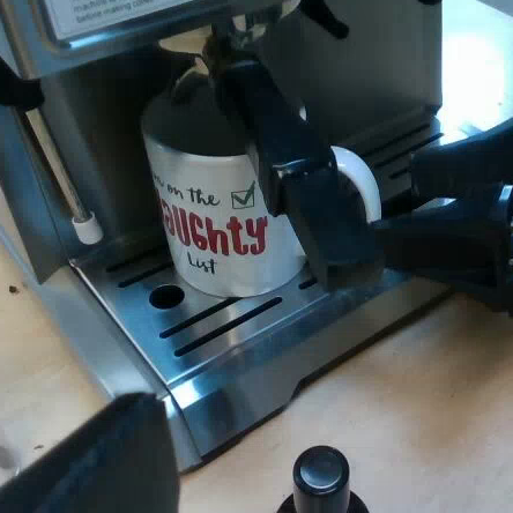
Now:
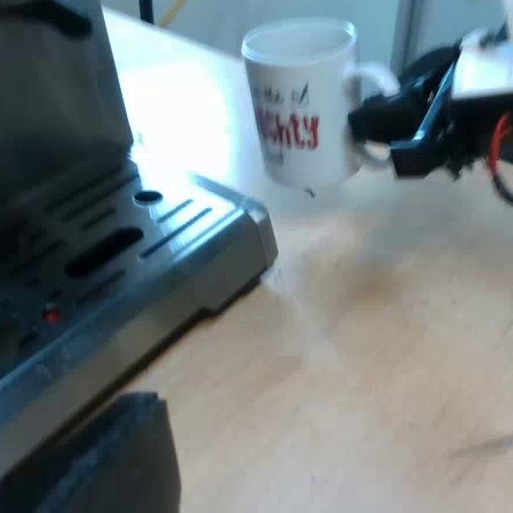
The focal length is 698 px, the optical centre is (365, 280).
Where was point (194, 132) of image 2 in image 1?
[491, 99]
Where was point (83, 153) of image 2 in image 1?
[399, 109]
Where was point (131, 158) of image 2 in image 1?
[436, 118]
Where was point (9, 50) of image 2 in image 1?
[363, 9]
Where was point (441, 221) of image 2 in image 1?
out of view
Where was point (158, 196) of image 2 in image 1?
hidden
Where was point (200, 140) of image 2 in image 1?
[496, 108]
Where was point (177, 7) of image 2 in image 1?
out of view
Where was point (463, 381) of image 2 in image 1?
out of view
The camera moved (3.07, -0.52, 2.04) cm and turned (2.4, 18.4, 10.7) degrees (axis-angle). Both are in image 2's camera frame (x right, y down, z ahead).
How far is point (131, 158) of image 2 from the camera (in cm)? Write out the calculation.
In image 1: (436, 118)
Lens distortion: small
Corrected for the turn = (436, 118) rotated by (-2.4, -18.4, -10.7) degrees = (181, 156)
Shift in x = 181 - 131 = 50 px
Pixels from centre = 181 - 365 = -184 px
Depth = (focal length * move right - pixels from centre * move ahead) / shift = (698 * 3.07 - (-184) * 2.04) / 50 = (2142.86 - (-375.36)) / 50 = 2518.22 / 50 = 50.4 cm
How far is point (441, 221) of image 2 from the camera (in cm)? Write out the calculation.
In image 1: out of view, so can't triangulate
Estimated depth: about 58.4 cm
